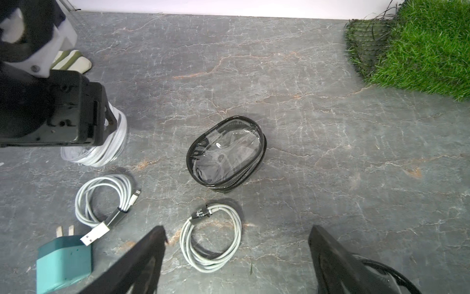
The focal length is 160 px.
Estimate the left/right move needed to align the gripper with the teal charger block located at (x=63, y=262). 0.188 meters to the left
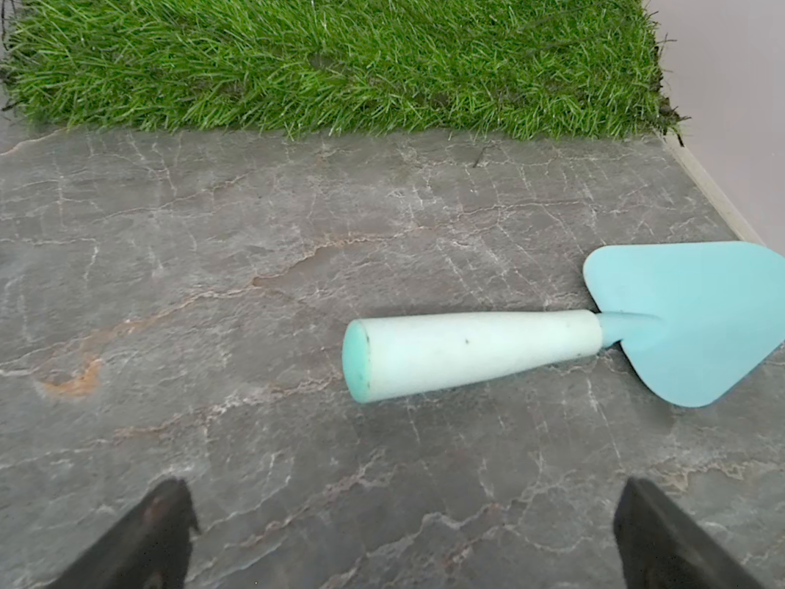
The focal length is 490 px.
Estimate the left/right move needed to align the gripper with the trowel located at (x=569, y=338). 0.064 meters to the right
